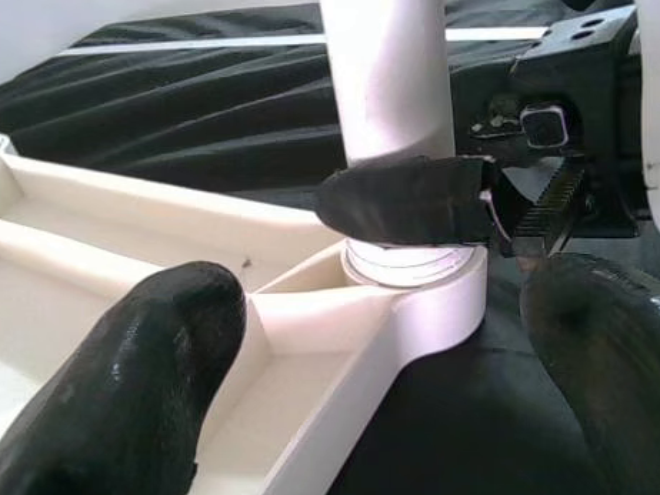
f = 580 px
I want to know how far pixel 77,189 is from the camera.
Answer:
Roughly 334 millimeters.
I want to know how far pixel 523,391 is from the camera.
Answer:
Roughly 207 millimeters.
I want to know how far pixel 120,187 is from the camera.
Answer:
Roughly 314 millimeters.
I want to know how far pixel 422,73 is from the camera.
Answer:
Roughly 178 millimeters.
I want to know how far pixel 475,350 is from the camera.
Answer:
Roughly 228 millimeters.
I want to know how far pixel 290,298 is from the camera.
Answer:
Roughly 224 millimeters.
